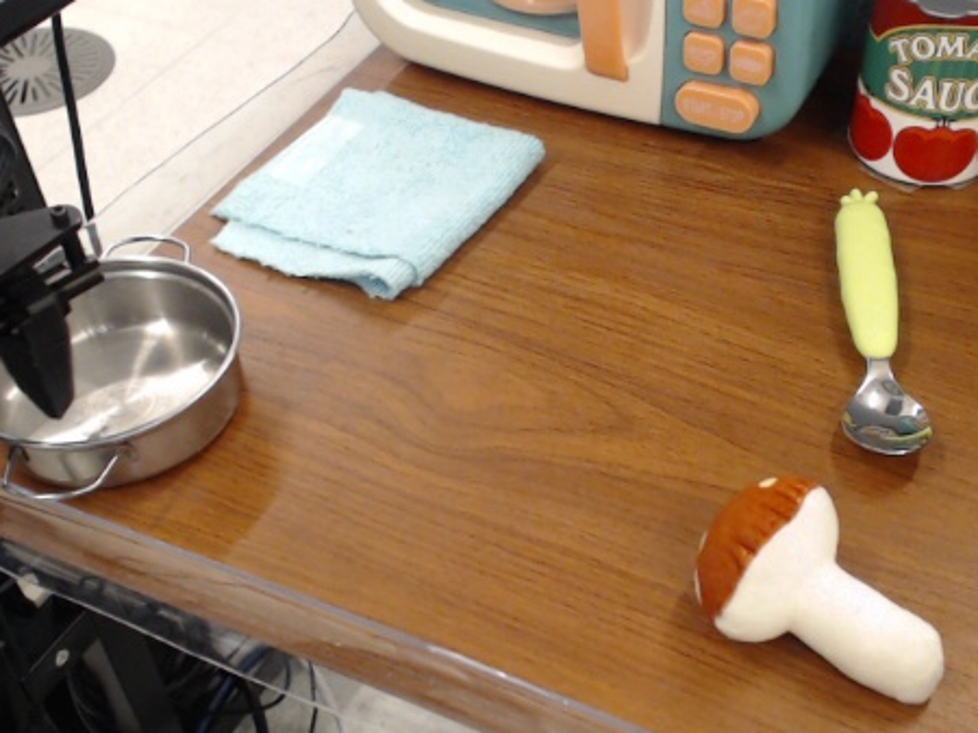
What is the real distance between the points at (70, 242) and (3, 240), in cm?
2.1
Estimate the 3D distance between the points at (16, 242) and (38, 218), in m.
0.012
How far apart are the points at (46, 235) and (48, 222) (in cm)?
0.6
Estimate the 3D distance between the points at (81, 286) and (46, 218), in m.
0.026
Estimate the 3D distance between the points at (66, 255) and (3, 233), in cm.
2.1
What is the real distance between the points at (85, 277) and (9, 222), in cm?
2.9
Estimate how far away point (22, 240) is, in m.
0.417
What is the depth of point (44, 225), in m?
0.423
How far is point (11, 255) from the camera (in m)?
0.413
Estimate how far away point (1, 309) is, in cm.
42.2
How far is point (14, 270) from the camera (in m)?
0.412
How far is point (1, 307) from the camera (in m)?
0.422
